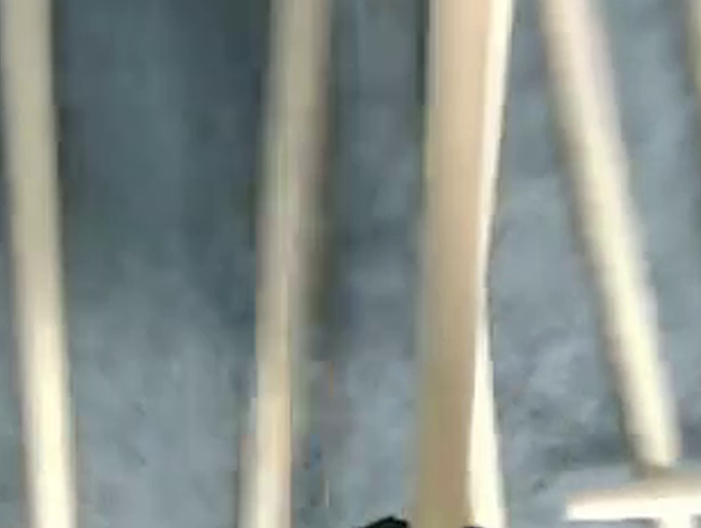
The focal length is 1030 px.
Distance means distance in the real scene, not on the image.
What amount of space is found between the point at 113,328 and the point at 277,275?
0.03 metres

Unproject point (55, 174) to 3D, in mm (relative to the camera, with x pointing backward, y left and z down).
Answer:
(-157, 41, -12)

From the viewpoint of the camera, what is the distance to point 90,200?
15.7cm

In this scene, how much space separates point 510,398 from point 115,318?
0.06 metres

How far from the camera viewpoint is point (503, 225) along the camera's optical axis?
0.496 feet

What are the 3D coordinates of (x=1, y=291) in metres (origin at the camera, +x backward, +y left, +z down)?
(-0.161, 0.051, 0.004)

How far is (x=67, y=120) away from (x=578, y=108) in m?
0.07

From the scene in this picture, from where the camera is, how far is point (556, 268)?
5.96 inches

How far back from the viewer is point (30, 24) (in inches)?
6.03

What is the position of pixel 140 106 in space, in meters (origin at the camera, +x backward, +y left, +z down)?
(-0.154, 0.029, -0.022)

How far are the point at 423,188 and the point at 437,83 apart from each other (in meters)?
0.01

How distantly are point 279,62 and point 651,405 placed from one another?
0.245ft

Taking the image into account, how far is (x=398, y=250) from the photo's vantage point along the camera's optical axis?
0.15 meters

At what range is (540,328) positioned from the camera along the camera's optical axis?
0.504 ft

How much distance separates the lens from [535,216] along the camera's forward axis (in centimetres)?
15.0

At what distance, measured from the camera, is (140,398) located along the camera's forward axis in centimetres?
16.2

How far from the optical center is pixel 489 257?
15.2 centimetres

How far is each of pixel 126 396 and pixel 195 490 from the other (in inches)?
0.71
